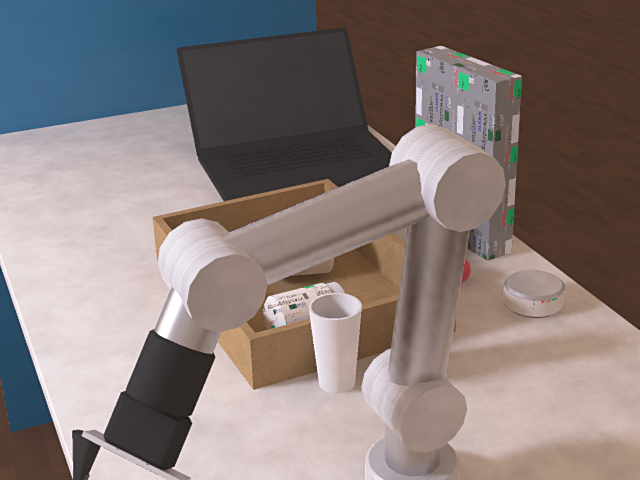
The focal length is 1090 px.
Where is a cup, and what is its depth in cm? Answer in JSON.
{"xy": [336, 339], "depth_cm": 132.7}
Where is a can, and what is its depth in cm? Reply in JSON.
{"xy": [534, 293], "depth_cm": 151.2}
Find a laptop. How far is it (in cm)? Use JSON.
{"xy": [278, 112], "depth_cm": 211.2}
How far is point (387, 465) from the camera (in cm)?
118.7
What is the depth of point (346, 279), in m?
1.629
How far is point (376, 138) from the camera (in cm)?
210.9
